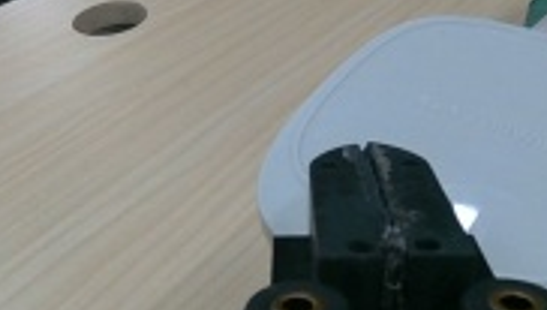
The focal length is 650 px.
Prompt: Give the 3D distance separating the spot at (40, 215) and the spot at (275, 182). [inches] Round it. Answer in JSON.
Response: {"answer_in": 8}

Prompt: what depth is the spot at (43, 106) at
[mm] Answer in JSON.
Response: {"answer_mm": 366}

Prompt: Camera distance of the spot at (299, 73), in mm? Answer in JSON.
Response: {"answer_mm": 375}

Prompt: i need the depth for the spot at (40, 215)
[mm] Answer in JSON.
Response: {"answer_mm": 298}

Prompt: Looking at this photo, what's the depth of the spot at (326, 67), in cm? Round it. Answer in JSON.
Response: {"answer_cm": 38}

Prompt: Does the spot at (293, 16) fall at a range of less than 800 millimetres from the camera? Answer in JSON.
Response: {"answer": true}

